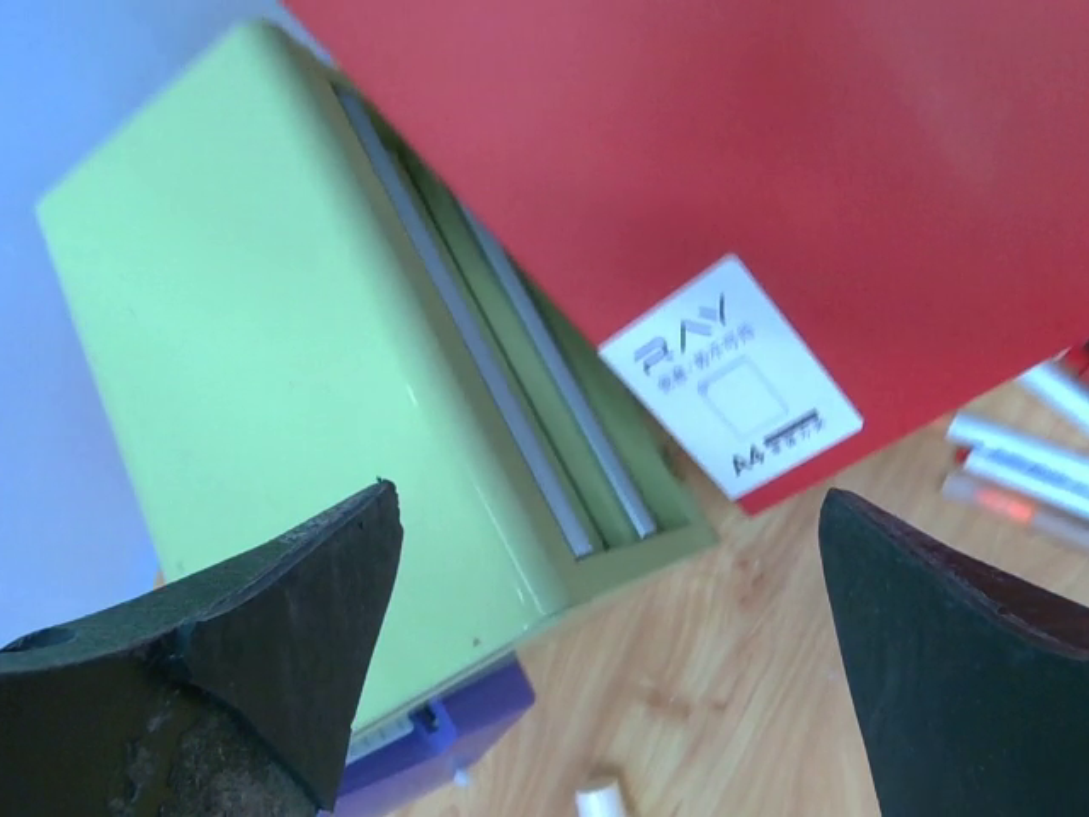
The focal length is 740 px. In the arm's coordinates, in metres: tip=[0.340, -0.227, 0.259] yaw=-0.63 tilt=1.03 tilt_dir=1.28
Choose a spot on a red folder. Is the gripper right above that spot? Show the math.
Red folder: pixel (970, 169)
Spot straight below the gripper: (781, 482)
Offset right in the picture ≈ 0.063 m
Offset up in the picture ≈ 0.090 m
Picture right, in the arm's axes = (cos(yaw), sin(yaw)) = (cos(-0.63), sin(-0.63)) = (0.808, -0.589)
Picture up, in the arm's axes = (-sin(yaw), cos(yaw)) = (0.589, 0.808)
Move = offset right × picture right + offset up × picture up = 0.063 × (0.808, -0.589) + 0.090 × (0.589, 0.808) = (0.104, 0.036) m
New position = tip + move = (0.340, -0.227) + (0.104, 0.036) = (0.444, -0.191) m
Distance to move = √(0.104² + 0.036²) = 0.110 m
Lined up (within 0.02 m)? 0.110 ≥ 0.02, so no
